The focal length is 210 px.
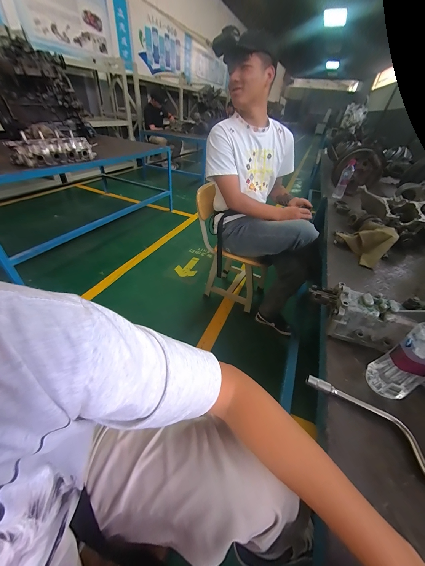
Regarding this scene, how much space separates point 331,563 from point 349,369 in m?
0.284

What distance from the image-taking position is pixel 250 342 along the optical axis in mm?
1432

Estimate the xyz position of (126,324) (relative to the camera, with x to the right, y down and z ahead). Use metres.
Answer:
(-0.081, 0.039, 0.201)

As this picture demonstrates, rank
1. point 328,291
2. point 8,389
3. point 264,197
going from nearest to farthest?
point 8,389 < point 328,291 < point 264,197

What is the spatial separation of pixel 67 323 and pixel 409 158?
2.367 meters

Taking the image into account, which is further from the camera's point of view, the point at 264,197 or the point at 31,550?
the point at 264,197

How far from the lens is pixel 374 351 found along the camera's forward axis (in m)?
0.469

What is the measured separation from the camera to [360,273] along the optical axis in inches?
28.82

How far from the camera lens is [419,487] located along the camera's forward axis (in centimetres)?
30.6

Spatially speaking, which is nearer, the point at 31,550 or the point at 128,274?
the point at 31,550

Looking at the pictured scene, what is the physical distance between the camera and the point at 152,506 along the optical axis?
28.7cm

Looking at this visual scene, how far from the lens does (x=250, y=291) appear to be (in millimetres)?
1403

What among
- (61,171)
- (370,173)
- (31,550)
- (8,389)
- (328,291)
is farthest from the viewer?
(61,171)

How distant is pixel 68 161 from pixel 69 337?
182.3 centimetres

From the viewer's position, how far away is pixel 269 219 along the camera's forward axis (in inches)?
41.72

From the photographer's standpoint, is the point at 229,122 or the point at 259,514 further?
the point at 229,122

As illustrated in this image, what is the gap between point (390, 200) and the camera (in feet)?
3.112

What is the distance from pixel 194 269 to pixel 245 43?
4.423 feet

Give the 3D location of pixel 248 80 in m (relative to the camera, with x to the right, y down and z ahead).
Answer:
(0.139, -0.774, 0.816)

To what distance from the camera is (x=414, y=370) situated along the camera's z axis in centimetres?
34.2

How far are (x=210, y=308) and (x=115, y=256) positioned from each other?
3.740 ft

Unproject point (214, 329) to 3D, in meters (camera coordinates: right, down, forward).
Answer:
(0.014, 0.308, 1.399)

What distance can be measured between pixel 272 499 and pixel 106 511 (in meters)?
0.249
